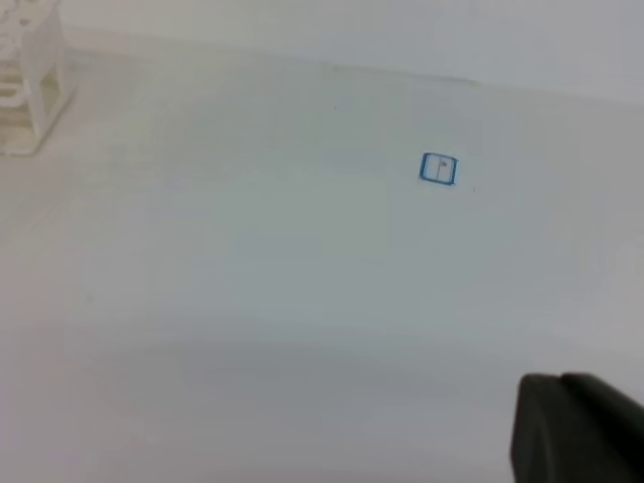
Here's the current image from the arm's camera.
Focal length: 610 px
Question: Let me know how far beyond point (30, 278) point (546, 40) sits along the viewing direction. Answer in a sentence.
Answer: Behind point (30, 278), at a greater camera distance, sits point (546, 40), by 195 mm.

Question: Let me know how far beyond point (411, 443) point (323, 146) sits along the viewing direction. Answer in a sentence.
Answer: Behind point (411, 443), at a greater camera distance, sits point (323, 146), by 143 mm.

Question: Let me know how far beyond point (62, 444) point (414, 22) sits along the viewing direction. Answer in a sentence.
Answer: Behind point (62, 444), at a greater camera distance, sits point (414, 22), by 239 mm.

